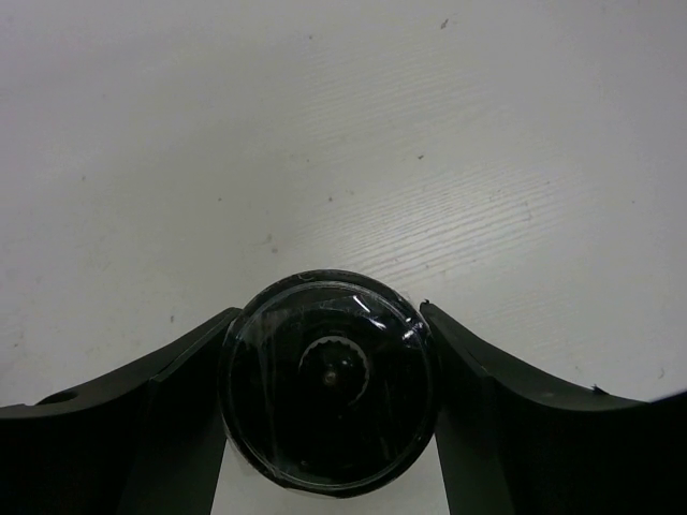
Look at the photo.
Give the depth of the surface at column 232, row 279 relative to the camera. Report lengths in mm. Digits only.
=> 259
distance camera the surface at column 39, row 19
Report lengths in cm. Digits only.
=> 28.9
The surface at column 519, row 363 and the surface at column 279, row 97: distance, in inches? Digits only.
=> 9.2
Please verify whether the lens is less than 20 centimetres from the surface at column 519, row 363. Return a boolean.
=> True
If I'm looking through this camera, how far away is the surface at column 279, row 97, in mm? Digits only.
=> 271
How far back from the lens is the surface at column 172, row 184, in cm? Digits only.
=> 26.9
